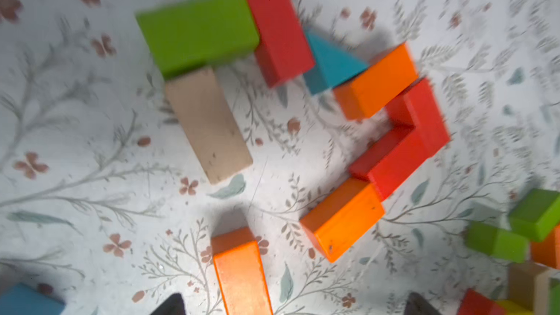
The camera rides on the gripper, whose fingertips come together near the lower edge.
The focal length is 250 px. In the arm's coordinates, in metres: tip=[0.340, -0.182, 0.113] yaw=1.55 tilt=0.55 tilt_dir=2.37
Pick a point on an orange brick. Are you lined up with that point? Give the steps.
Orange brick: pixel (243, 281)
Where the gripper would land: (250, 239)
Offset right in the picture ~ -0.005 m
Offset up in the picture ~ -0.025 m
Picture right, in the arm's axes = (cos(yaw), sin(yaw)) = (cos(1.55), sin(1.55)) = (0.021, 1.000)
Picture up, in the arm's axes = (-sin(yaw), cos(yaw)) = (-1.000, 0.021)
Move = offset right * picture right + offset up * picture up = -0.005 * (0.021, 1.000) + (-0.025) * (-1.000, 0.021) = (0.025, -0.006) m
New position = tip + move = (0.340, -0.182) + (0.025, -0.006) = (0.365, -0.188) m
Length of the move = sqrt(0.025**2 + (-0.006)**2) = 0.026 m
Lined up (within 0.02 m)? 0.026 >= 0.02, so no
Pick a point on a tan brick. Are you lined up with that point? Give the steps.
Tan brick: pixel (209, 122)
Where the gripper would land: (250, 239)
Offset right in the picture ~ -0.024 m
Offset up in the picture ~ 0.071 m
Picture right, in the arm's axes = (cos(yaw), sin(yaw)) = (cos(1.55), sin(1.55)) = (0.021, 1.000)
Picture up, in the arm's axes = (-sin(yaw), cos(yaw)) = (-1.000, 0.021)
Move = offset right * picture right + offset up * picture up = -0.024 * (0.021, 1.000) + 0.071 * (-1.000, 0.021) = (-0.072, -0.023) m
New position = tip + move = (0.340, -0.182) + (-0.072, -0.023) = (0.268, -0.205) m
Length of the move = sqrt((-0.072)**2 + (-0.023)**2) = 0.076 m
Lined up (within 0.02 m)? 0.076 >= 0.02, so no
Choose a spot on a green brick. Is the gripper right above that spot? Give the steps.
Green brick: pixel (197, 30)
Where the gripper would land: (250, 239)
Offset right in the picture ~ -0.029 m
Offset up in the picture ~ 0.117 m
Picture right, in the arm's axes = (cos(yaw), sin(yaw)) = (cos(1.55), sin(1.55)) = (0.021, 1.000)
Picture up, in the arm's axes = (-sin(yaw), cos(yaw)) = (-1.000, 0.021)
Move = offset right * picture right + offset up * picture up = -0.029 * (0.021, 1.000) + 0.117 * (-1.000, 0.021) = (-0.118, -0.027) m
New position = tip + move = (0.340, -0.182) + (-0.118, -0.027) = (0.222, -0.209) m
Length of the move = sqrt((-0.118)**2 + (-0.027)**2) = 0.121 m
Lined up (within 0.02 m)? 0.121 >= 0.02, so no
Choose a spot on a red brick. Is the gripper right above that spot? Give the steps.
Red brick: pixel (277, 27)
Where the gripper would land: (250, 239)
Offset right in the picture ~ 0.017 m
Offset up in the picture ~ 0.126 m
Picture right, in the arm's axes = (cos(yaw), sin(yaw)) = (cos(1.55), sin(1.55)) = (0.021, 1.000)
Picture up, in the arm's axes = (-sin(yaw), cos(yaw)) = (-1.000, 0.021)
Move = offset right * picture right + offset up * picture up = 0.017 * (0.021, 1.000) + 0.126 * (-1.000, 0.021) = (-0.126, 0.020) m
New position = tip + move = (0.340, -0.182) + (-0.126, 0.020) = (0.214, -0.162) m
Length of the move = sqrt((-0.126)**2 + 0.020**2) = 0.128 m
Lined up (within 0.02 m)? 0.128 >= 0.02, so no
